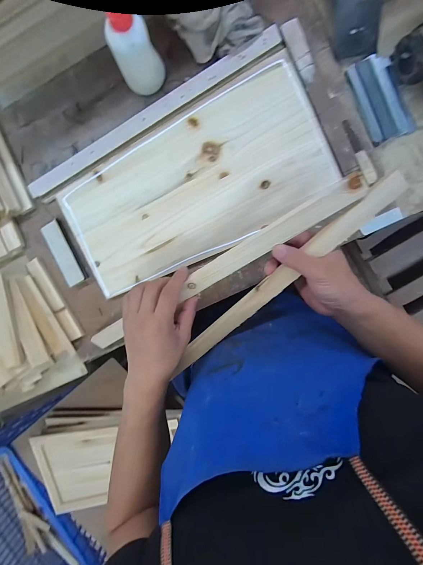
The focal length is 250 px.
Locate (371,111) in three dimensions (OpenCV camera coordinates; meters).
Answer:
(0.240, -0.257, 0.381)

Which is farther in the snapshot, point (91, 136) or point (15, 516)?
point (15, 516)

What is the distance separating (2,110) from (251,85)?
1.401ft

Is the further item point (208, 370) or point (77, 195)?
point (77, 195)

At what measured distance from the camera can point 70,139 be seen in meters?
0.43

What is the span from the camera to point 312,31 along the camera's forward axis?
1.244 ft

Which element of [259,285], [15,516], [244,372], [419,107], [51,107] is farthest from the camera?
[15,516]

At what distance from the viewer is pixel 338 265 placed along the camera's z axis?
310mm

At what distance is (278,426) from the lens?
225 millimetres

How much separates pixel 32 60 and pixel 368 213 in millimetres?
563

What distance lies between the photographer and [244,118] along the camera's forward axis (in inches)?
15.48

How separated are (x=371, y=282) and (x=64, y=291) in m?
1.07

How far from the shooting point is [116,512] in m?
0.34

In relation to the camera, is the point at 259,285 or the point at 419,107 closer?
the point at 259,285

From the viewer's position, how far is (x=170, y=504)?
233mm

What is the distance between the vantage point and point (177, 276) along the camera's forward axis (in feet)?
1.13

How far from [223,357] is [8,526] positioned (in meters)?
1.67

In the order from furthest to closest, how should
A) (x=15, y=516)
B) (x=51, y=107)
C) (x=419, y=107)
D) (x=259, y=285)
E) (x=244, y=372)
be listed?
1. (x=15, y=516)
2. (x=51, y=107)
3. (x=419, y=107)
4. (x=259, y=285)
5. (x=244, y=372)

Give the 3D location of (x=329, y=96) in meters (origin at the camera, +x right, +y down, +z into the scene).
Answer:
(0.178, -0.280, 0.382)

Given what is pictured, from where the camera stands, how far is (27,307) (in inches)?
17.53

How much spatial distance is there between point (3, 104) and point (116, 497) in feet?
2.15

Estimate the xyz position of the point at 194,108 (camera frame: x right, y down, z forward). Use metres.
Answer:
(-0.026, -0.269, 0.393)

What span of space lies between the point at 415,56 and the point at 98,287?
57.4 cm
